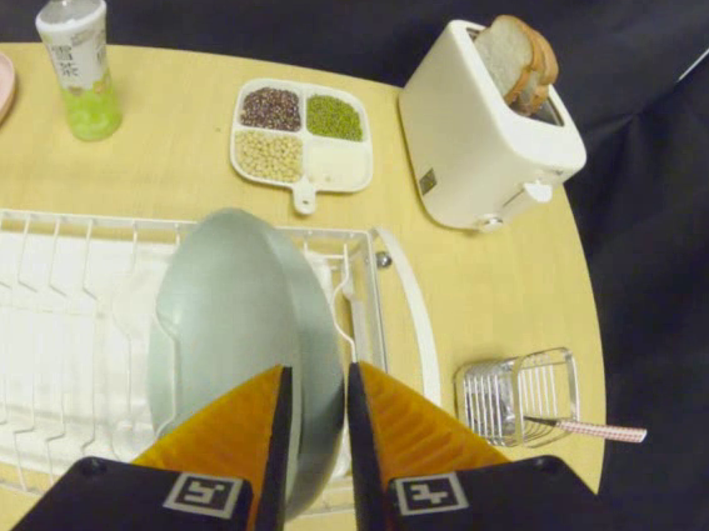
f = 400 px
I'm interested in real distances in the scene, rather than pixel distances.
spatial distance point (523, 201) to point (164, 119):
42 cm
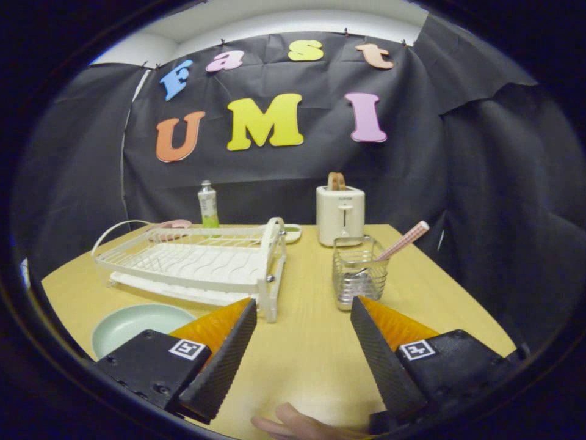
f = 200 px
spatial distance point (243, 272) to point (437, 179):
93 cm
